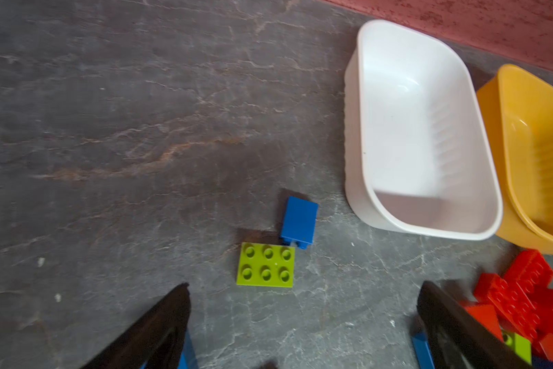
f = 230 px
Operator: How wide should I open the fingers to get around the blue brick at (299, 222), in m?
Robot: Just about 0.032 m.
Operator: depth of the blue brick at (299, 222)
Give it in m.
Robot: Depth: 0.227 m.
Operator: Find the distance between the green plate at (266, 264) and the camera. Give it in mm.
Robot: The green plate at (266, 264) sits about 202 mm away.
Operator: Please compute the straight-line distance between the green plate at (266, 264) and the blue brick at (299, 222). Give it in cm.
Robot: Just about 4.6 cm.
